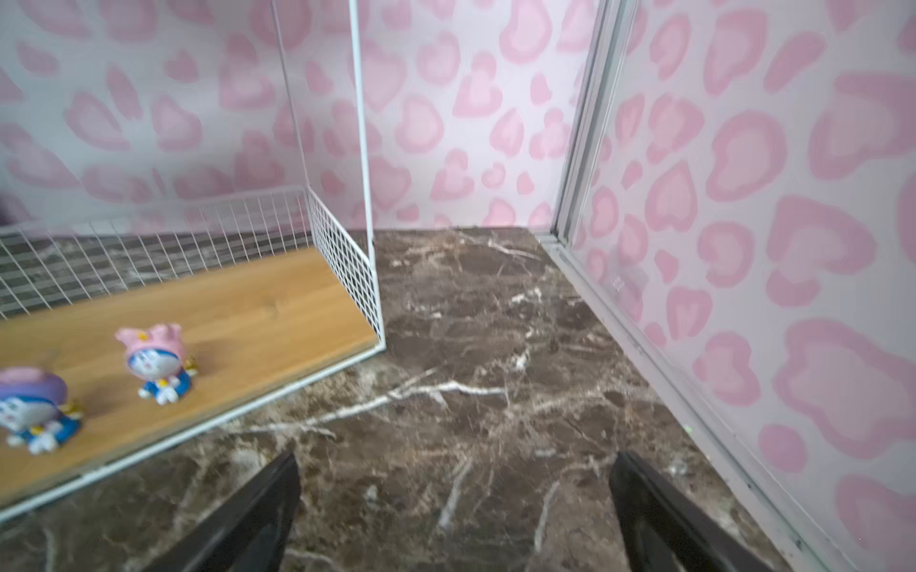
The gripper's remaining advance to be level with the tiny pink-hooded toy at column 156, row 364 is 0.098 m.
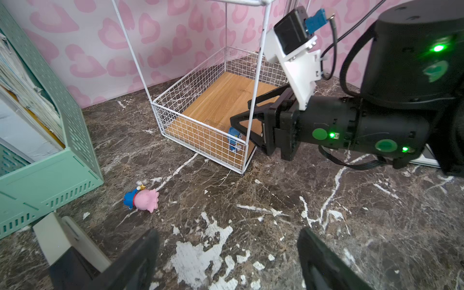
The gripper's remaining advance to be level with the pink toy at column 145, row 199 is 0.124 m.
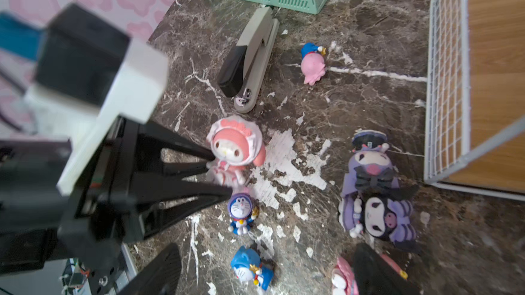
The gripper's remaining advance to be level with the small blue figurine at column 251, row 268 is 0.066 m.
